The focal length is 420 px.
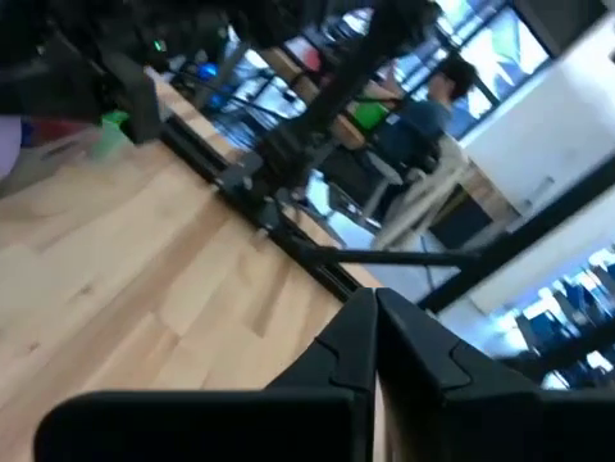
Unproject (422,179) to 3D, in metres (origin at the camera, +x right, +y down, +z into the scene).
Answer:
(0.593, -0.267, 2.100)

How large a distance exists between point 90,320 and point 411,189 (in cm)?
192.4

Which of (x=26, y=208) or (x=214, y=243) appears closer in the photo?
(x=26, y=208)

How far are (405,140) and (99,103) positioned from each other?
6.306 feet

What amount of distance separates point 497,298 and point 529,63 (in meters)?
2.565

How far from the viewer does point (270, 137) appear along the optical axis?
2.160ft

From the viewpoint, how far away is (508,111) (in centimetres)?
434.0

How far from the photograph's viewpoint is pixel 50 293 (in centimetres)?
38.8

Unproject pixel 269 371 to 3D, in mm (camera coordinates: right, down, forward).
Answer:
(-45, 172, 511)

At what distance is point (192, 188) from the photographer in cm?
66.1

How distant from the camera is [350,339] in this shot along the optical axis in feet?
0.245

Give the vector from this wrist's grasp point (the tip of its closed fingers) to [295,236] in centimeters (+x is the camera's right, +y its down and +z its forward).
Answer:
(-3.9, -1.0, 62.9)

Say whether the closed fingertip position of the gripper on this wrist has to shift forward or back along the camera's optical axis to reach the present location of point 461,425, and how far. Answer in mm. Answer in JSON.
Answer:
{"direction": "back", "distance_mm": 59}

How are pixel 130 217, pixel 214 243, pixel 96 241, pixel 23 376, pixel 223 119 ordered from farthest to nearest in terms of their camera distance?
pixel 223 119
pixel 214 243
pixel 130 217
pixel 96 241
pixel 23 376

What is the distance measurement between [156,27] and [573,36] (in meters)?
5.008

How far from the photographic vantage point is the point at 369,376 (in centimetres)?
6.2

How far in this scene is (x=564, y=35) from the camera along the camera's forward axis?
159.12 inches

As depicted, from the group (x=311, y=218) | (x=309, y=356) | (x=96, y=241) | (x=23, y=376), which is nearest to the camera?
(x=309, y=356)

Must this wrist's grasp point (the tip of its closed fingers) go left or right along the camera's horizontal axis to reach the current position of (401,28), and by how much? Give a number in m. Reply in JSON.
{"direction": "right", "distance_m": 0.107}

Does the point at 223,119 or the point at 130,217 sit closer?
the point at 130,217

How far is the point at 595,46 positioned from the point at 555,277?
2417 millimetres

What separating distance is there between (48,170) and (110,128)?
8.0 centimetres

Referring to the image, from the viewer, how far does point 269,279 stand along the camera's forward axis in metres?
0.642

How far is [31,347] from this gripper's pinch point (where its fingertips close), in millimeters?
344

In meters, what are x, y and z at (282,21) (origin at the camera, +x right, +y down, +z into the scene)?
(-0.021, -0.186, 0.372)

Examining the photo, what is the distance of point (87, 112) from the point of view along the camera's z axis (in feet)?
1.007

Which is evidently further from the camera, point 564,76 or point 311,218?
point 564,76
